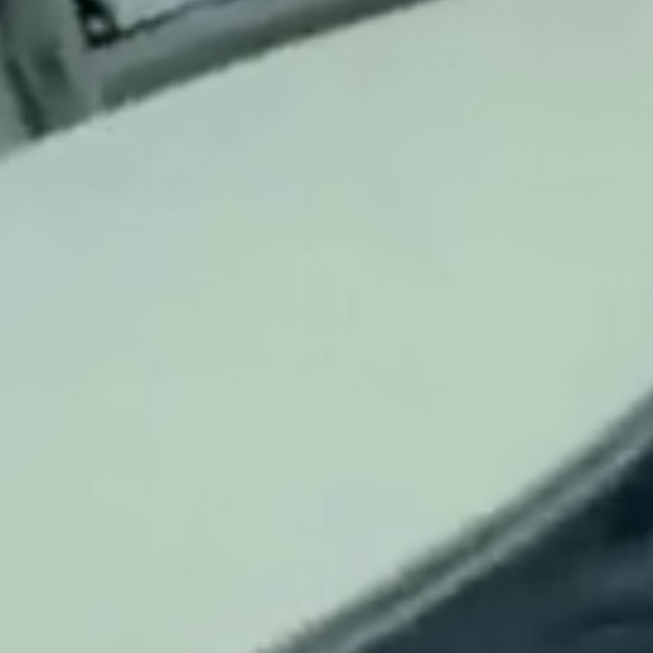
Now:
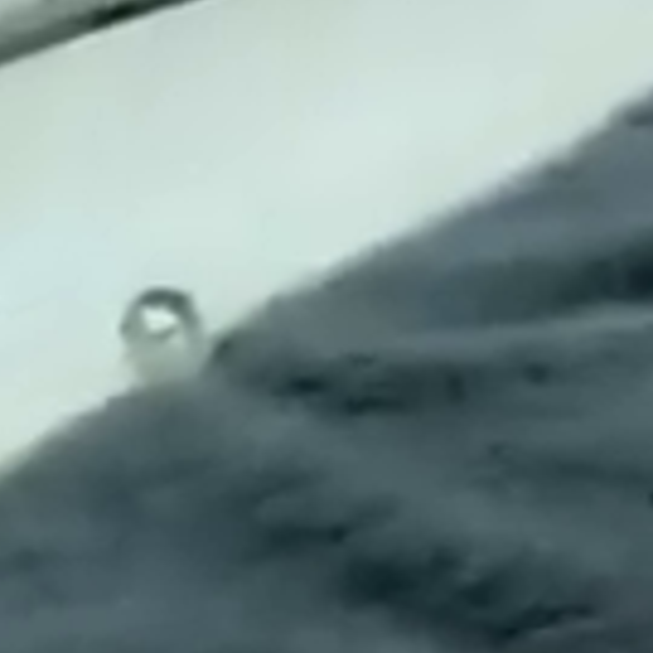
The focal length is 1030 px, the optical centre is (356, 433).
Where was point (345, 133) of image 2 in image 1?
out of view
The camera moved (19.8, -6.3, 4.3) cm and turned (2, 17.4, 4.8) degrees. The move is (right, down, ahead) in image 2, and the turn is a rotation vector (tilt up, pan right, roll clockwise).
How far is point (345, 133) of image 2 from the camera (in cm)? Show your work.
In image 1: out of view, so can't triangulate
Depth: about 45.9 cm
